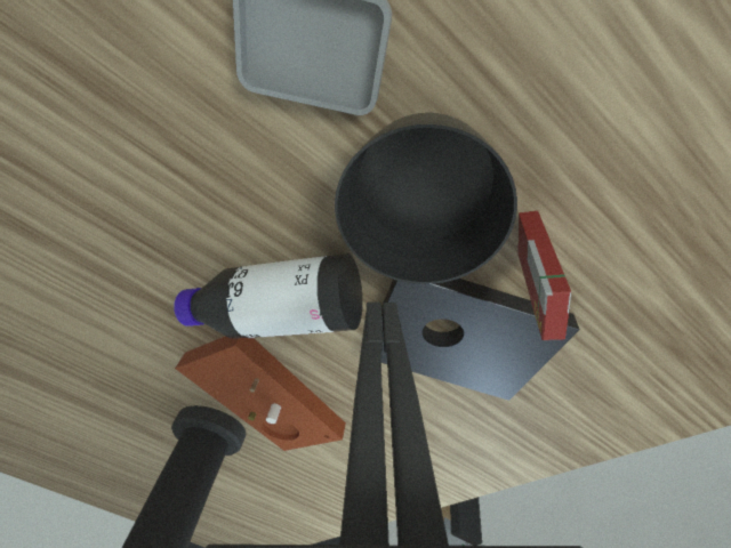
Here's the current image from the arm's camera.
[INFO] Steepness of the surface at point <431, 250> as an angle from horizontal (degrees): 80 deg
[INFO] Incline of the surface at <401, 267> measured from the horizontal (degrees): 82 deg
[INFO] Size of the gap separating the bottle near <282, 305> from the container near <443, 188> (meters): 0.021m
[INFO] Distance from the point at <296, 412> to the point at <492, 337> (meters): 0.224m
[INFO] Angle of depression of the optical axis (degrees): 50 deg
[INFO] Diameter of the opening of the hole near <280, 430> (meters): 0.044m
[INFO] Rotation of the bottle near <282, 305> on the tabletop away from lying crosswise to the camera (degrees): 14 deg
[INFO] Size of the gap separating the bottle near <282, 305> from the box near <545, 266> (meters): 0.116m
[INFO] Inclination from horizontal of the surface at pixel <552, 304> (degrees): 2 deg
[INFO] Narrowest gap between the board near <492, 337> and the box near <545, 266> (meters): 0.034m
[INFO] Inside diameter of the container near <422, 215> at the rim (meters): 0.095m
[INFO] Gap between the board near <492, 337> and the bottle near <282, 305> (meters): 0.016m
